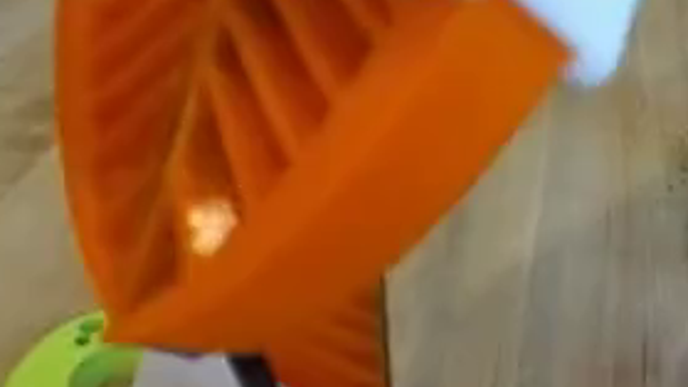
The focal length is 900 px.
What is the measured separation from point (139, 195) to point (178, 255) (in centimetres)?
1.9

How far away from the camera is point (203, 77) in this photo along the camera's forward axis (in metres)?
0.125

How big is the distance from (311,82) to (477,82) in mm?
24

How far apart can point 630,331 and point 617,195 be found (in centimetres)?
10.4

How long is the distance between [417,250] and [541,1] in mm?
346

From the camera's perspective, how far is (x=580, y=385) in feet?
1.209

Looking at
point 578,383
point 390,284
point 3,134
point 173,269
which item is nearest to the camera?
point 173,269

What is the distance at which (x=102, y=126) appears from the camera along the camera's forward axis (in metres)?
0.142

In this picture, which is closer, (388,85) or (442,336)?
(388,85)

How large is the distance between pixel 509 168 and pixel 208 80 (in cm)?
39.2

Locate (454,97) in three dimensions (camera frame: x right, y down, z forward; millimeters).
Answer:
(13, -11, 104)

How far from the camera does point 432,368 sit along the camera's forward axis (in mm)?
380

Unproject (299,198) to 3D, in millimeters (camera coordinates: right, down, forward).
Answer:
(-5, 1, 109)

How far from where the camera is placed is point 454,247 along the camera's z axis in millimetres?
444

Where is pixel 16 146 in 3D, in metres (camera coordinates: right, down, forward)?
(-0.191, -0.027, 0.536)

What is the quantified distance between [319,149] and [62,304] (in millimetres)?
343

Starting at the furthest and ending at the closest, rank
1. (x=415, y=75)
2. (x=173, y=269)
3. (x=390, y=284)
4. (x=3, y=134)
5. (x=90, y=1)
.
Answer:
(x=3, y=134) > (x=390, y=284) > (x=90, y=1) > (x=173, y=269) > (x=415, y=75)

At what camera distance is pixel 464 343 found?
1.282 ft

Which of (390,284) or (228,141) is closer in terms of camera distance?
(228,141)

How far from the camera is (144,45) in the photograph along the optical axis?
5.60 inches

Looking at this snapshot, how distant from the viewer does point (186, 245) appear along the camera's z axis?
0.393 ft

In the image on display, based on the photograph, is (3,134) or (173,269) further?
(3,134)

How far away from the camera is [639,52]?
60.8 centimetres
